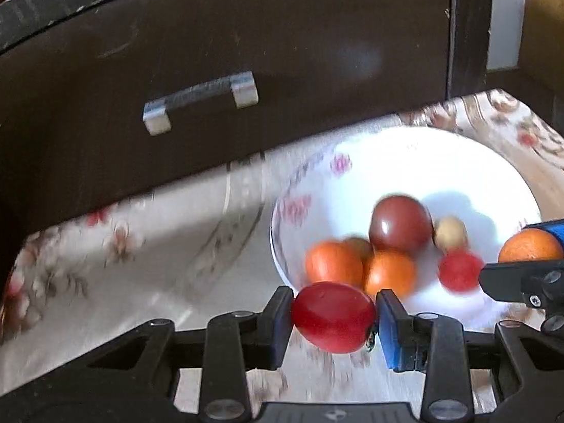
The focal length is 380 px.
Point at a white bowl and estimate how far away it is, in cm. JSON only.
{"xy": [455, 174], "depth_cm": 29.4}
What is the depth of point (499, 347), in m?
0.09
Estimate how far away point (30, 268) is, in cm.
27.5
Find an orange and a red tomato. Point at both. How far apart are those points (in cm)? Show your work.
Orange: at (532, 244), depth ≈ 15.0 cm
Red tomato: at (333, 315), depth ≈ 13.8 cm
Difference across the image ≈ 9.0 cm
Depth difference = 15.0 − 13.8 = 1.2 cm
Distance = √(difference across the image² + depth difference²) = √(9.0² + 1.2²) = 9.1 cm
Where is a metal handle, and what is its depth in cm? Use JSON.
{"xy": [239, 85], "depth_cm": 27.2}
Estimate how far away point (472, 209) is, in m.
0.28
